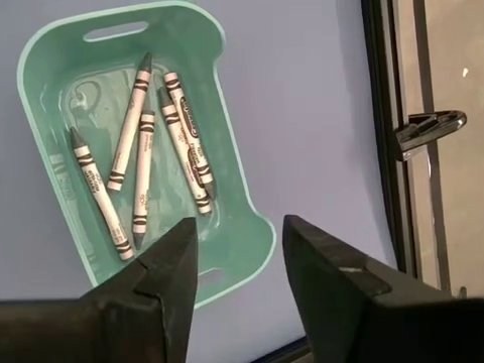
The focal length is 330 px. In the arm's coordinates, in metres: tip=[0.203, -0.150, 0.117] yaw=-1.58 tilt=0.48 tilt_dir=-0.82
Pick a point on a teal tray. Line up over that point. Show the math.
Teal tray: pixel (234, 243)
Going straight down, the gripper lands at: (158, 200)
Offset right in the image: about 0.045 m
Offset up in the image: about -0.028 m
Image right, in the arm's axes = (cos(yaw), sin(yaw)) = (cos(-1.58), sin(-1.58)) = (-0.009, -1.000)
Image up, in the arm's axes = (-sin(yaw), cos(yaw)) = (1.000, -0.009)
Move = offset right * image right + offset up * image up = 0.045 * (-0.009, -1.000) + (-0.028) * (1.000, -0.009) = (-0.028, -0.045) m
New position = tip + move = (0.203, -0.150) + (-0.028, -0.045) = (0.175, -0.195) m
Length of the move = sqrt((-0.028)^2 + (-0.045)^2) = 0.053 m
Lined up before moving (within 0.02 m)? 0.053 >= 0.02, so no
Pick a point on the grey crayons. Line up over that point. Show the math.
Grey crayons: pixel (143, 152)
Going straight down, the gripper lands at: (158, 200)
Offset right in the image: about -0.011 m
Offset up in the image: about 0.032 m
Image right, in the arm's axes = (cos(yaw), sin(yaw)) = (cos(-1.58), sin(-1.58)) = (-0.009, -1.000)
Image up, in the arm's axes = (-sin(yaw), cos(yaw)) = (1.000, -0.009)
Move = offset right * image right + offset up * image up = -0.011 * (-0.009, -1.000) + 0.032 * (1.000, -0.009) = (0.032, 0.011) m
New position = tip + move = (0.203, -0.150) + (0.032, 0.011) = (0.235, -0.139) m
Length of the move = sqrt(0.032^2 + 0.011^2) = 0.034 m
Lined up before moving (within 0.02 m)? 0.034 >= 0.02, so no
